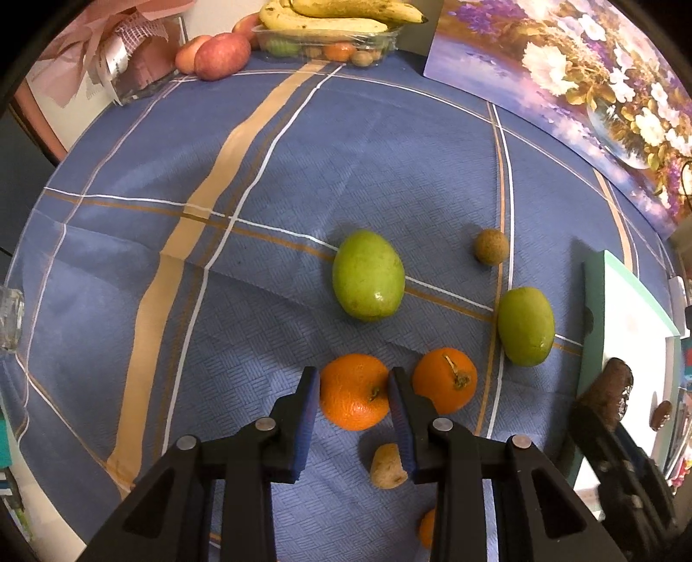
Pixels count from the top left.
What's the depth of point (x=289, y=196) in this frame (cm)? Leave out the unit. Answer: 17
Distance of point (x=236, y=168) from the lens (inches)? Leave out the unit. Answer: 7
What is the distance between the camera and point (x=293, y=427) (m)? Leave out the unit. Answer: 0.08
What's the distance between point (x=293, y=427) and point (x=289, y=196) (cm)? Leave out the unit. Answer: 15
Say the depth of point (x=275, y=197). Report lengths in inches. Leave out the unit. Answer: 7
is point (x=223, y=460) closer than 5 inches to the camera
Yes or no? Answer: Yes.
